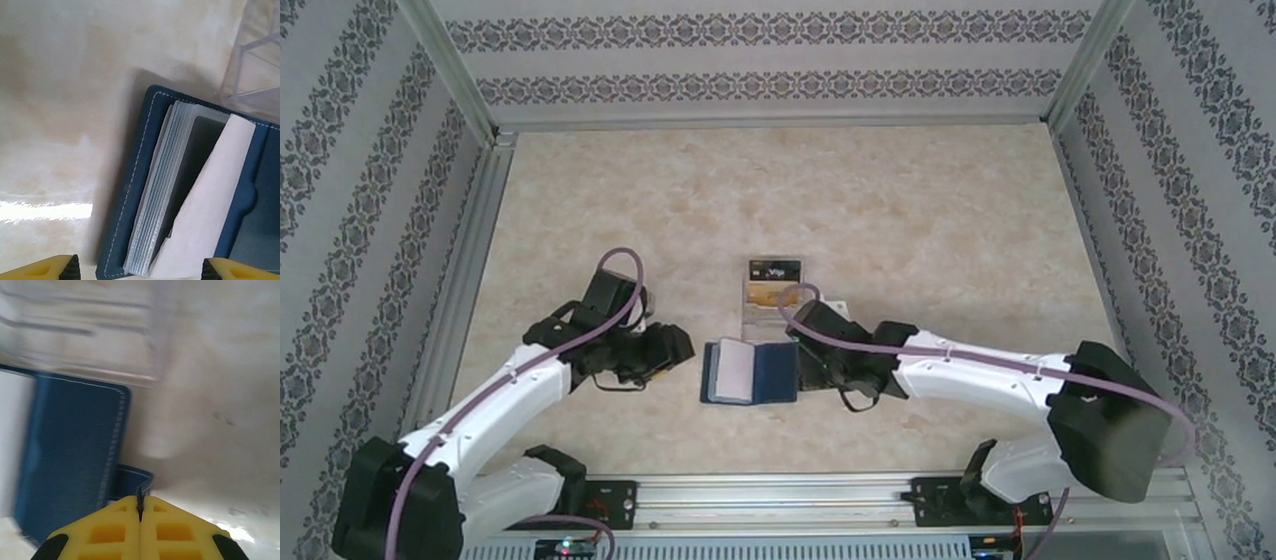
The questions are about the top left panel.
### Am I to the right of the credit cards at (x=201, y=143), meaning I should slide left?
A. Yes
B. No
B. No

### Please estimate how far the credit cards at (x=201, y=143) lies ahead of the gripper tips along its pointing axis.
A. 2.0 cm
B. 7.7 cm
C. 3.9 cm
B. 7.7 cm

